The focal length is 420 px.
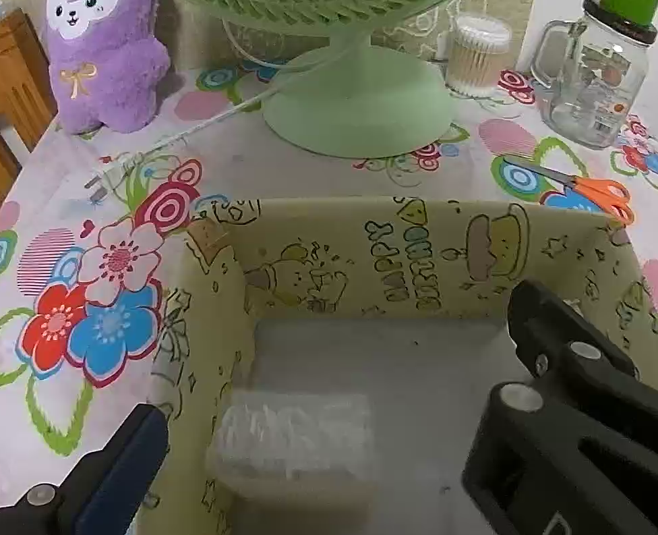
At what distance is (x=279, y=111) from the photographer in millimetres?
344

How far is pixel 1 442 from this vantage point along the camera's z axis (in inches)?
7.65

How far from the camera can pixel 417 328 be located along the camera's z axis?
228 mm

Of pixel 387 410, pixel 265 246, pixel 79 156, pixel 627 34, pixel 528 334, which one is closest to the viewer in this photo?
pixel 528 334

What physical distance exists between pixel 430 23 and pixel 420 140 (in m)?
0.18

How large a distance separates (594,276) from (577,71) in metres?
0.24

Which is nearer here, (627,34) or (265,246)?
(265,246)

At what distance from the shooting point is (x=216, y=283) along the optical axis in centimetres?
16.9

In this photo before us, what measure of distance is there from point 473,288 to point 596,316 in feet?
0.21

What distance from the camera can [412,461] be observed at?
7.51 inches

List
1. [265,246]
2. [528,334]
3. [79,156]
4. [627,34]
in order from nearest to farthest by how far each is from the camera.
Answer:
[528,334] → [265,246] → [627,34] → [79,156]

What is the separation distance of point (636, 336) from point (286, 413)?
5.78 inches

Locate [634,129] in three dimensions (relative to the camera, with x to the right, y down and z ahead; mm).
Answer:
(353, -166, 367)

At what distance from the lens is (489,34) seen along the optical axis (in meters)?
0.32

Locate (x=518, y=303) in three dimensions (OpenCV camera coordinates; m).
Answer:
(0.055, 0.010, 0.112)

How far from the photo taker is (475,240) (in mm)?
174

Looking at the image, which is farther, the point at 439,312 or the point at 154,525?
the point at 439,312

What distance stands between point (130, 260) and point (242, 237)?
145mm

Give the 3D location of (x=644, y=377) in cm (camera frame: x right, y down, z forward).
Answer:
(13.2, 4.3, 13.1)

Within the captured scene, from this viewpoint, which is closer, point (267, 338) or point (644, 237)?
point (267, 338)

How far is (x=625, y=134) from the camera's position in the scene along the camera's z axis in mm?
361

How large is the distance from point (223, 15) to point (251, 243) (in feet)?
0.52

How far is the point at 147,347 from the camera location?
235 mm
